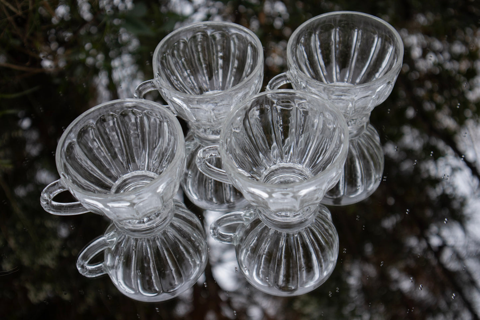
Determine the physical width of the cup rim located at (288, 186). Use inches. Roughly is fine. 3 inches
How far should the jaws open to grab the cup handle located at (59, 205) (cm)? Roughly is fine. 2 centimeters
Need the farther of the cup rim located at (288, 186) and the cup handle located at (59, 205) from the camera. the cup handle
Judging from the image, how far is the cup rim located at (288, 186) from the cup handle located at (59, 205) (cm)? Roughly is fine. 17 centimeters
